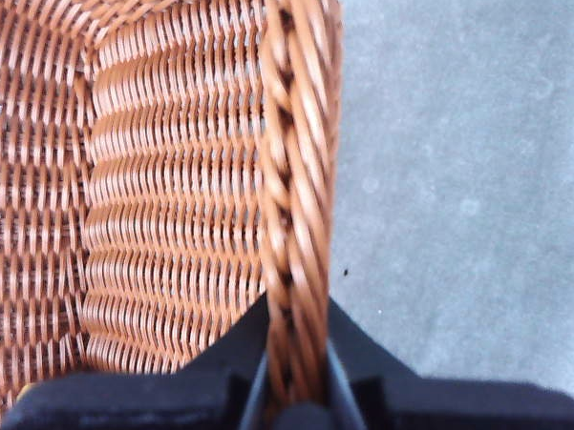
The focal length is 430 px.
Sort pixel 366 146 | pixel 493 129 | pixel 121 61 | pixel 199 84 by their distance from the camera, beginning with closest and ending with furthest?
pixel 199 84, pixel 121 61, pixel 493 129, pixel 366 146

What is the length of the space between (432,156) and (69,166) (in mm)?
215

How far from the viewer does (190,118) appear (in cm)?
20.5

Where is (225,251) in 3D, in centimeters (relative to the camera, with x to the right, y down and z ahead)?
(-2.7, 1.6, 18.9)

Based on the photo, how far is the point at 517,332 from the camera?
0.748 feet

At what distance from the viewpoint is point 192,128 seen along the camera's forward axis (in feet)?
0.67

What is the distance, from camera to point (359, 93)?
0.29 meters

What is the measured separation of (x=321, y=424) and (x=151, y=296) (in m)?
0.16

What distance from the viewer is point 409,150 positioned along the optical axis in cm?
27.1

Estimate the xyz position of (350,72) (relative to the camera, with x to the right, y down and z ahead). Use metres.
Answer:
(0.044, -0.099, 0.297)

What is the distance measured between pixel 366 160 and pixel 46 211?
19.2 cm

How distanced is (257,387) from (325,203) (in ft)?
0.13

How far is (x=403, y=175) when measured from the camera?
10.57 inches

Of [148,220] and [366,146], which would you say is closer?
[148,220]

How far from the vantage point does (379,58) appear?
292 mm

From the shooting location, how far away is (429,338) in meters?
0.24

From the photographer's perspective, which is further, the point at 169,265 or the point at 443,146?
the point at 443,146

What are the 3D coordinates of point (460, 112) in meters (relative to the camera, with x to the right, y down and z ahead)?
(0.108, -0.063, 0.264)

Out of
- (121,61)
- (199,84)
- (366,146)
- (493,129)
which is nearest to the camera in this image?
(199,84)

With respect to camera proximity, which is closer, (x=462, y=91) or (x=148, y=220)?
(x=148, y=220)

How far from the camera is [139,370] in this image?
21.9 cm

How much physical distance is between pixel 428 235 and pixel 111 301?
18.2cm

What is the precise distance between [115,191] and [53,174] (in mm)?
41
